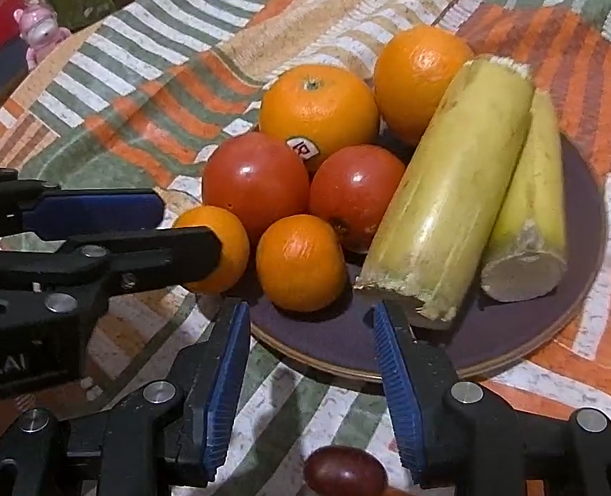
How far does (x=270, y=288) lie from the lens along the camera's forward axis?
15.8 cm

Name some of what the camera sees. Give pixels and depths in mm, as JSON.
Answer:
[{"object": "small dark red oval fruit", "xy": [345, 473], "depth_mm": 121}]

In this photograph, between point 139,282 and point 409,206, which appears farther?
point 409,206

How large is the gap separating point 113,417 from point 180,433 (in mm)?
13

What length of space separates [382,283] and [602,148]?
16.3 cm

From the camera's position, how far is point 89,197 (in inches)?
5.55

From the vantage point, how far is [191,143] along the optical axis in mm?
272

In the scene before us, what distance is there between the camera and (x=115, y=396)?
0.159 meters

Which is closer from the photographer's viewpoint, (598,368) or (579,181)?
(598,368)

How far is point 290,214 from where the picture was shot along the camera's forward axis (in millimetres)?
176

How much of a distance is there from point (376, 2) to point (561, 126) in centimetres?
22.3

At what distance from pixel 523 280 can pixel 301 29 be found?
27.6 cm

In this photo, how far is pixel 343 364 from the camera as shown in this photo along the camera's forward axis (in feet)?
0.466

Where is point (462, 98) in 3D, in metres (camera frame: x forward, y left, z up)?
(0.144, -0.059, 0.055)

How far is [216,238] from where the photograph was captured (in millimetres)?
137

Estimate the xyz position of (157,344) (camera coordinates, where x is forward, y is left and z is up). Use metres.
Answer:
(0.175, 0.064, -0.043)

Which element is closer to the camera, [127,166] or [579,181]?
[579,181]

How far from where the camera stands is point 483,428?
6.8 cm
